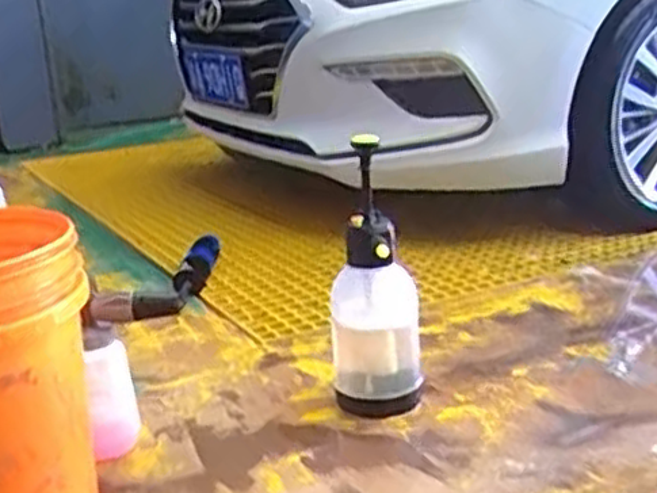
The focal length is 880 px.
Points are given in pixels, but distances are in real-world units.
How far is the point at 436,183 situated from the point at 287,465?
39.64 inches

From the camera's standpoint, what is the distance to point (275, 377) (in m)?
1.44

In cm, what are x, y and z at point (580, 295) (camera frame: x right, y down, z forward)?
(49.0, 9.6, 171.7)

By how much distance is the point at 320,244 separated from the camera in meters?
2.26

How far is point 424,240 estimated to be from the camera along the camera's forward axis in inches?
85.02

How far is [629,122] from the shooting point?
2026mm

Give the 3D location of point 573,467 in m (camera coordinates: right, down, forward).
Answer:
(0.311, 0.281, 1.119)

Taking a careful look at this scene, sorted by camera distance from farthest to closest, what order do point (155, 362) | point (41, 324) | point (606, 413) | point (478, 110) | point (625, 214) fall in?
point (625, 214) → point (478, 110) → point (155, 362) → point (606, 413) → point (41, 324)

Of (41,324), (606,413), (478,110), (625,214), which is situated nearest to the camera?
(41,324)

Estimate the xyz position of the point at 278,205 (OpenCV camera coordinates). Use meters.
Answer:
(-0.148, -0.122, 2.593)

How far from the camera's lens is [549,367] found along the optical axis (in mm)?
1396

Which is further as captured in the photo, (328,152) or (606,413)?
(328,152)

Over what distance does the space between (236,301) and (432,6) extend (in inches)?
30.47

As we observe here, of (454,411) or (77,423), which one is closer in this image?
(77,423)

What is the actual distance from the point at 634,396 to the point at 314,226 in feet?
3.99

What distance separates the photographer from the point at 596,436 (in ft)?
3.94

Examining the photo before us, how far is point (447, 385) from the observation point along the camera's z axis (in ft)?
4.52

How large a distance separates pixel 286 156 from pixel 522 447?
4.092ft

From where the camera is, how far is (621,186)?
87.51 inches

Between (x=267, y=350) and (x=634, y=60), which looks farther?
(x=634, y=60)

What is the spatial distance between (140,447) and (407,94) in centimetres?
108.1

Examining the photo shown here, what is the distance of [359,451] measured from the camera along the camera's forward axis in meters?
1.20

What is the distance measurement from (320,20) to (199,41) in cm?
55.6
